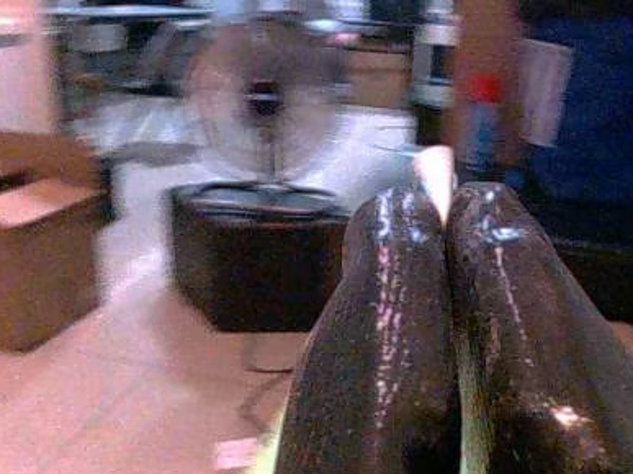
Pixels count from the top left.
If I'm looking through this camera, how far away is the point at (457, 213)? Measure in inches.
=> 3.5 in
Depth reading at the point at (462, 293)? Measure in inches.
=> 2.9 in
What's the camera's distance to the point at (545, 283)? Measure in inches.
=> 2.7 in
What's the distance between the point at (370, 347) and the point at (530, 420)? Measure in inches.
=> 0.6 in
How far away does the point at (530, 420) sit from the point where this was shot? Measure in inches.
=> 2.3 in
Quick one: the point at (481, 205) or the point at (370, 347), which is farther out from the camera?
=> The point at (481, 205)
